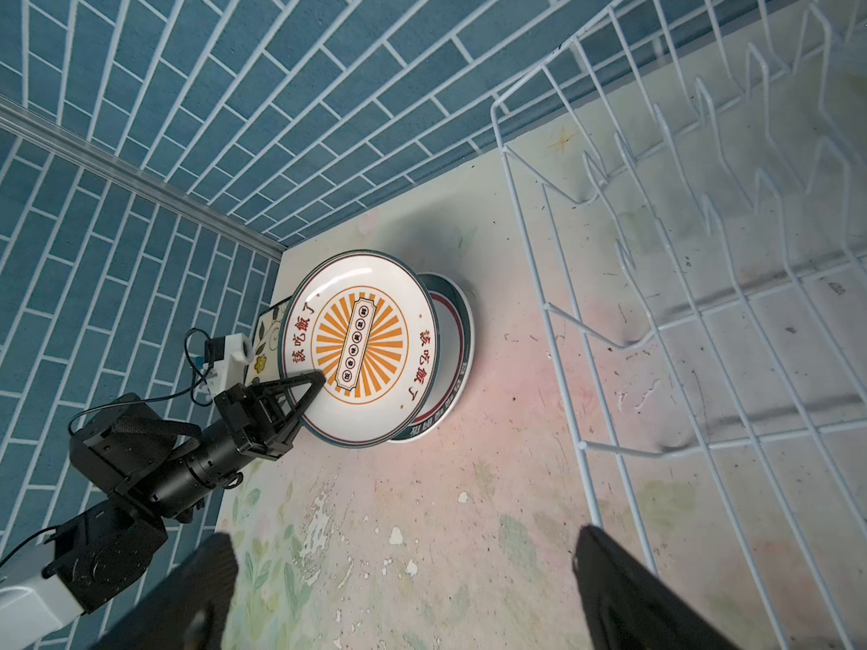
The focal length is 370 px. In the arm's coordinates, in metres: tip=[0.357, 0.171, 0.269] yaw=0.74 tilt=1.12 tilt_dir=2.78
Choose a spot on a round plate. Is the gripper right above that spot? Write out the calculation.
Round plate: pixel (359, 329)
Where the gripper would land: (649, 541)
Offset right in the image ≈ -0.204 m
Offset up in the image ≈ 0.189 m
Image right, in the arm's axes = (cos(yaw), sin(yaw)) = (cos(0.74), sin(0.74)) = (0.738, 0.674)
Image up, in the arm's axes = (-sin(yaw), cos(yaw)) = (-0.674, 0.738)
Move = offset right * image right + offset up * image up = -0.204 * (0.738, 0.674) + 0.189 * (-0.674, 0.738) = (-0.278, 0.002) m
Goal = tip + move = (0.357, 0.171) + (-0.278, 0.002) = (0.079, 0.173) m
Distance to move = sqrt((-0.278)^2 + 0.002^2) = 0.278 m
Lined up (within 0.02 m)? 0.278 >= 0.02, so no
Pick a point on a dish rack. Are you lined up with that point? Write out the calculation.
Dish rack: pixel (742, 158)
Where the gripper would land: (649, 541)
Offset right in the image ≈ 0.132 m
Offset up in the image ≈ 0.251 m
Image right, in the arm's axes = (cos(yaw), sin(yaw)) = (cos(0.74), sin(0.74)) = (0.738, 0.674)
Image up, in the arm's axes = (-sin(yaw), cos(yaw)) = (-0.674, 0.738)
Move = offset right * image right + offset up * image up = 0.132 * (0.738, 0.674) + 0.251 * (-0.674, 0.738) = (-0.072, 0.274) m
Goal = tip + move = (0.357, 0.171) + (-0.072, 0.274) = (0.285, 0.445) m
Distance to move = sqrt((-0.072)^2 + 0.274^2) = 0.283 m
Lined up (within 0.02 m)? 0.283 >= 0.02, so no
